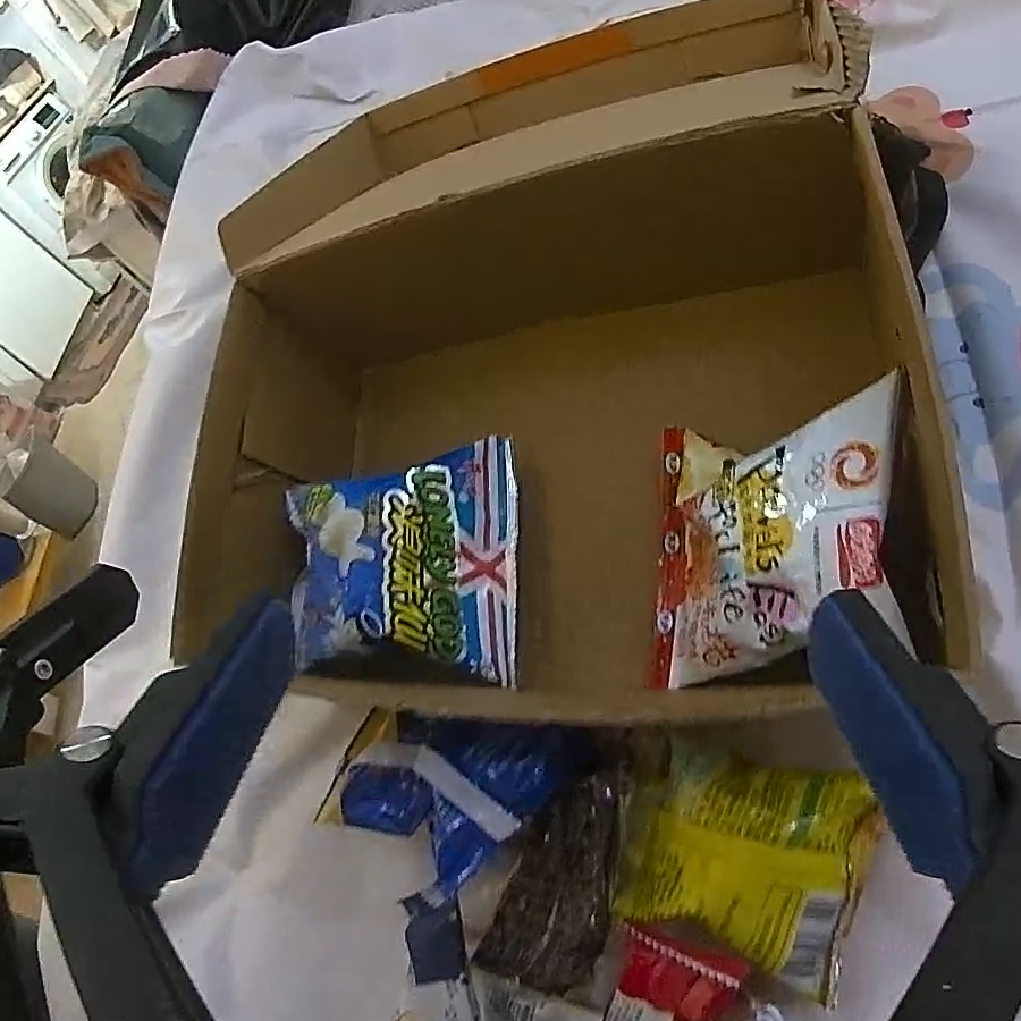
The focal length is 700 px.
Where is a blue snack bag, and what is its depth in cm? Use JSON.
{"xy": [420, 548], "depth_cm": 28.1}
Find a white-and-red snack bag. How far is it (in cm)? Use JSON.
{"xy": [773, 526], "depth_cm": 21.1}
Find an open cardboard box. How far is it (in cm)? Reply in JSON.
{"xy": [580, 219], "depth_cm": 26.6}
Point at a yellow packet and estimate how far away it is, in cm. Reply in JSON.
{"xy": [751, 855], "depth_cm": 16.7}
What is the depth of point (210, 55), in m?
0.563
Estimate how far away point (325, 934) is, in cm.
23.5
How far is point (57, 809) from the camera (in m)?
0.054
